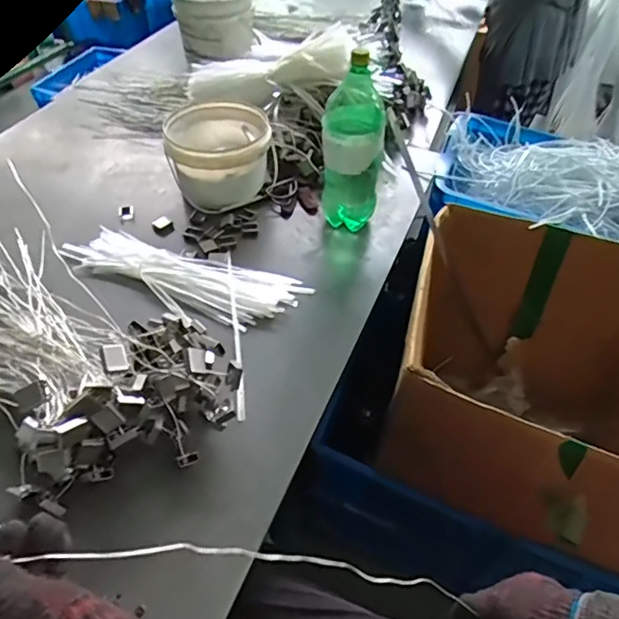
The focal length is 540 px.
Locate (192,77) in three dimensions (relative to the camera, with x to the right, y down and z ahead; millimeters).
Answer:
(-309, -614, 1418)

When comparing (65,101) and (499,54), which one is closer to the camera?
(65,101)

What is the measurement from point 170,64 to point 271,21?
683 mm

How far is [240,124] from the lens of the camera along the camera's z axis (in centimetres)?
118.4

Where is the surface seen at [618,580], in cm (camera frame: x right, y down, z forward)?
(53.2, 46.6, 92.2)

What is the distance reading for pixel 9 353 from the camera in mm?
756

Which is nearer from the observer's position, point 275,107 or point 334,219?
point 334,219

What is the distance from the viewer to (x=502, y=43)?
2223 millimetres

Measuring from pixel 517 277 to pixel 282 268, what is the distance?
51.2 cm

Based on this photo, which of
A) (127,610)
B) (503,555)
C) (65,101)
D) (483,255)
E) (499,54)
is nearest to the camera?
(127,610)

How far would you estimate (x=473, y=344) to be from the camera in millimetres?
1296

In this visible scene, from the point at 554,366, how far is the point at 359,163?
625 millimetres

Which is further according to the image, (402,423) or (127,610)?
(402,423)

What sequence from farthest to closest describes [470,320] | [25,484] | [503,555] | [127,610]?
[470,320], [503,555], [25,484], [127,610]

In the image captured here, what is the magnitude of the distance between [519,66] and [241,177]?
5.643 feet

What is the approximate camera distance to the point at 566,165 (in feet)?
4.272

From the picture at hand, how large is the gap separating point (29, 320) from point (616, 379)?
1108 millimetres

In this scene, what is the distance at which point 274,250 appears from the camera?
104.6 centimetres

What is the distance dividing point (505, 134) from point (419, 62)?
2.851 feet

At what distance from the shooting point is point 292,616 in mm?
594

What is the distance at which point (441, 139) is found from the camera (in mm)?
1402

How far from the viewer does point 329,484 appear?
1.163m

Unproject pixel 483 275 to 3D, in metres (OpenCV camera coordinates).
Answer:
(0.379, -0.073, 1.168)
